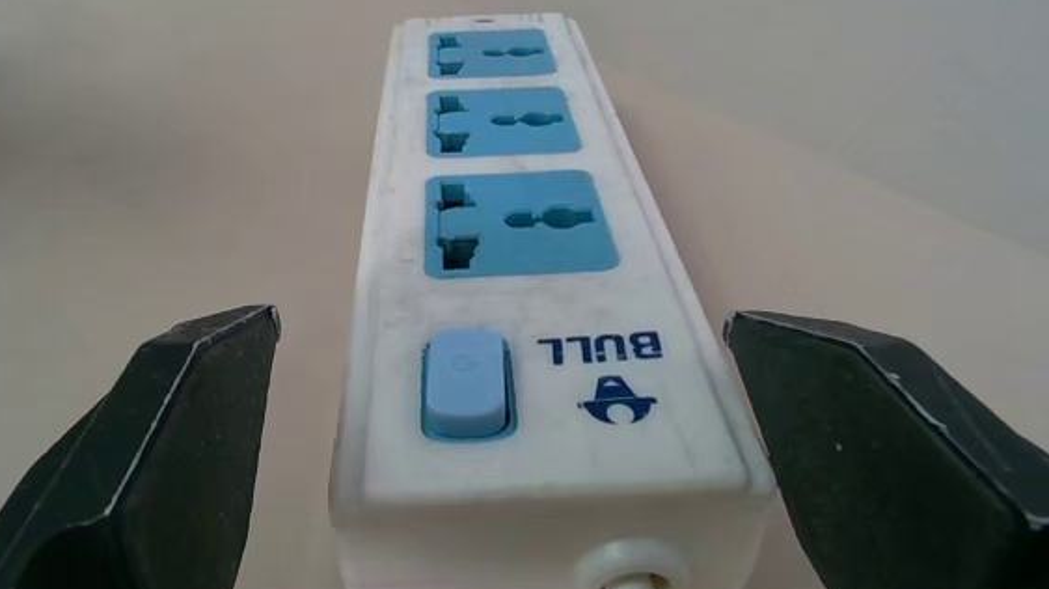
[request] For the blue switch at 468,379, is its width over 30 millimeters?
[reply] no
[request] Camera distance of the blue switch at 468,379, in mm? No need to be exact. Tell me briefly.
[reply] Around 101 millimeters.
